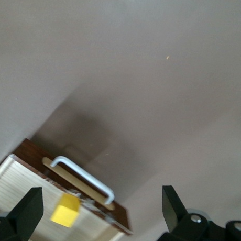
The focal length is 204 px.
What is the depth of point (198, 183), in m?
0.64
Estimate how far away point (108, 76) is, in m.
0.52
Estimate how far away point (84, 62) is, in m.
0.51
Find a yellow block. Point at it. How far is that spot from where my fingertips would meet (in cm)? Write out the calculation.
Where the fingertips would meet: at (103, 189), depth ≈ 16.4 cm
Yellow block: at (65, 209), depth ≈ 45.3 cm
Forward = object depth - fingertip depth = 45.3 - 16.4 = 28.9 cm
Right of the fingertips ≈ -10.4 cm
Down from the fingertips ≈ 15.1 cm
Distance = √(forward² + right² + down²) = √(28.9² + (-10.4)² + 15.1²) = 34.2 cm
